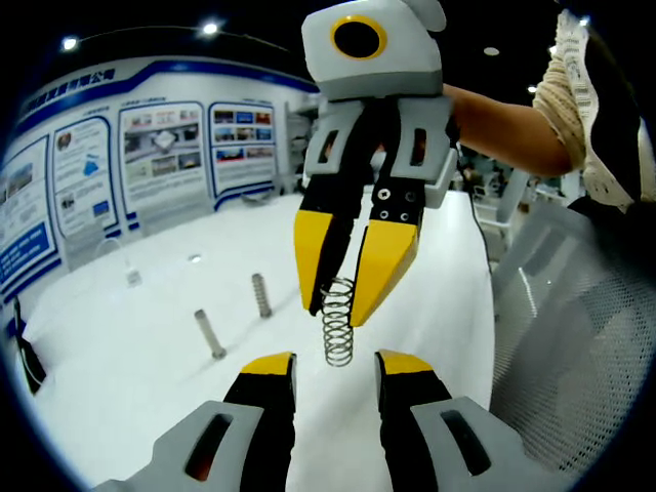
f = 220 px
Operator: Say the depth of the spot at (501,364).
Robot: 0.179 meters
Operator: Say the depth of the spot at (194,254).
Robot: 0.475 meters
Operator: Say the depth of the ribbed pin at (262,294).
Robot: 0.242 meters
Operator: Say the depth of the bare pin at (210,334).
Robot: 0.177 meters
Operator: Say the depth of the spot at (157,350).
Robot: 0.182 meters
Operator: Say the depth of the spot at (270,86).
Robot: 2.167 meters
